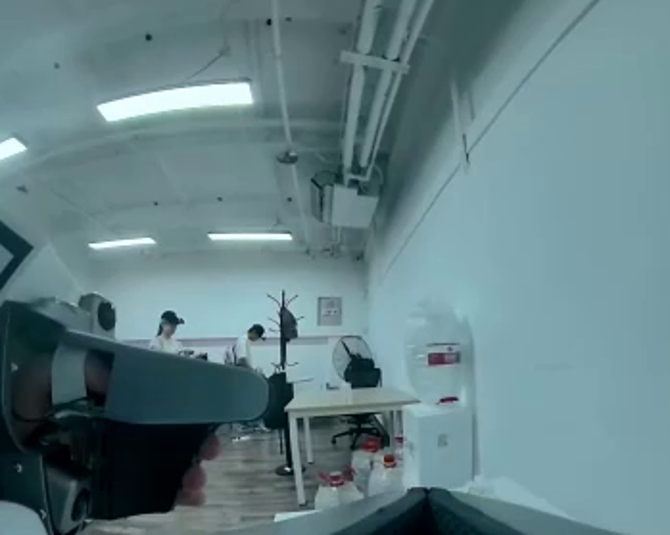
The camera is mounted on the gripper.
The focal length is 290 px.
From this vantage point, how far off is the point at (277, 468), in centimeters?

Maybe 251.5 cm.

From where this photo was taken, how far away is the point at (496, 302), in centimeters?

I'd say 105.2 cm.

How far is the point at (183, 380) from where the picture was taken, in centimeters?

Estimated at 12.6 cm.

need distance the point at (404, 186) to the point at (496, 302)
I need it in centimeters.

About 214.9 cm.

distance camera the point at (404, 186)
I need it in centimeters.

Somewhere near 297.5 cm.

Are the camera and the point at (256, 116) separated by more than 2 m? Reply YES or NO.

YES

